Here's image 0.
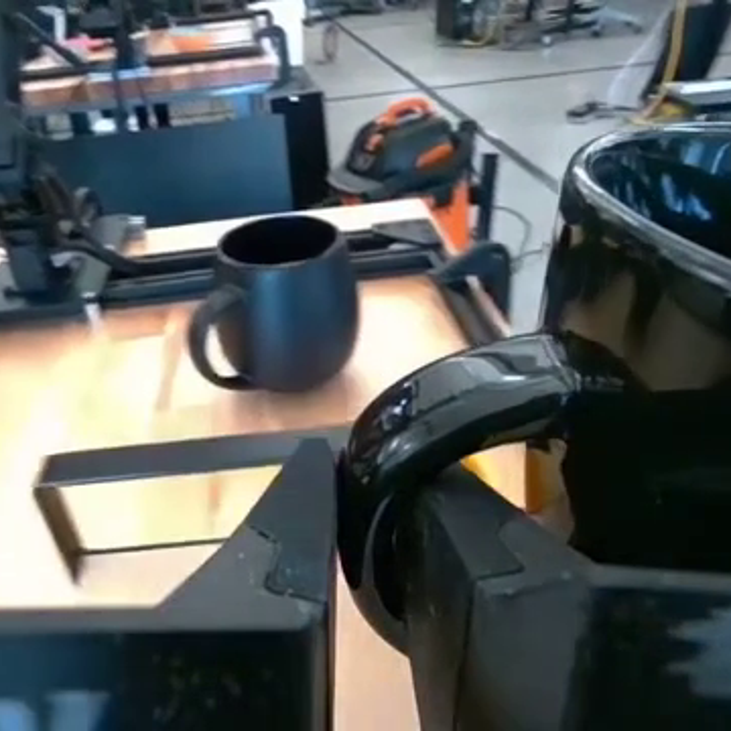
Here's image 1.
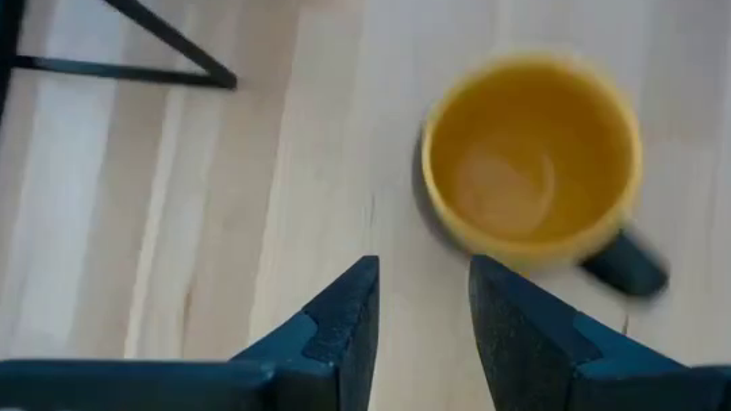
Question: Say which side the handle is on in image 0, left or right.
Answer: Left

